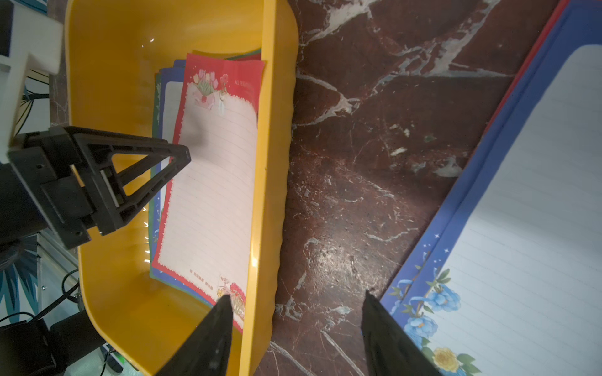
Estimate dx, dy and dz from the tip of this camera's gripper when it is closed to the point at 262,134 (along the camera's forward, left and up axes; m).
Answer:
(0.031, 0.020, 0.079)

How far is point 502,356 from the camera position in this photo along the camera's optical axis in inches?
5.75

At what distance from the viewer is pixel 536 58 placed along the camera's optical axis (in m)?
0.12

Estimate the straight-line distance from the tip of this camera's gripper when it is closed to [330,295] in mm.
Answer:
116

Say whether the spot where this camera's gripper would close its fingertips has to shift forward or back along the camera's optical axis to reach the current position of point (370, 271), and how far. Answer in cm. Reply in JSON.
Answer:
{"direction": "forward", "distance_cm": 8.5}

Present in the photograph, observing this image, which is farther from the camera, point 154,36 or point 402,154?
point 154,36

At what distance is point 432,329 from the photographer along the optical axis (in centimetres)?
16.3

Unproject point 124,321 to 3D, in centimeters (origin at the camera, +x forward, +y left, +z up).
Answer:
(25.2, 20.4, -15.2)

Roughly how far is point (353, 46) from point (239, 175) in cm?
14.6

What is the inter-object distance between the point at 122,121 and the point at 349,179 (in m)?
0.27

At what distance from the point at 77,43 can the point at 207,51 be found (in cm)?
12.8

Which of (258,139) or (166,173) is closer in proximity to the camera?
(258,139)

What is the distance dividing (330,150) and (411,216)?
0.08 m

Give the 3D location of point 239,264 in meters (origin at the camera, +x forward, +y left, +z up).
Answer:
(0.224, 0.059, -0.079)

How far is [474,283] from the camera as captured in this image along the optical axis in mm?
149

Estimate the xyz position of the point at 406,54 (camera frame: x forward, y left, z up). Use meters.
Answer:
(0.154, -0.081, 0.088)

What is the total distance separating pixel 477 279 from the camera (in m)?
0.15

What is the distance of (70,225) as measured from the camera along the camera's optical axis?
0.448 feet

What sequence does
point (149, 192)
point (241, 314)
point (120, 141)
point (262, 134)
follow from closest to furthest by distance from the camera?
point (262, 134)
point (120, 141)
point (149, 192)
point (241, 314)

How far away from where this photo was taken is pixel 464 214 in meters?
0.15

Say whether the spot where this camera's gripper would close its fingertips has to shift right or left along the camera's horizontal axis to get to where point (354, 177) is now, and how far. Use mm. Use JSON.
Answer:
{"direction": "right", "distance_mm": 49}

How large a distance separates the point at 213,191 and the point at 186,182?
42mm

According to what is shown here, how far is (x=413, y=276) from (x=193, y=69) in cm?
27.5

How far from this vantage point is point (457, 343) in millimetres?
157

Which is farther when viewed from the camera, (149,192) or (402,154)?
(149,192)

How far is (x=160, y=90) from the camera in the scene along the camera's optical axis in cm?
25.0

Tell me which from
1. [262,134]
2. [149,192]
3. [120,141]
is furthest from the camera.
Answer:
[149,192]
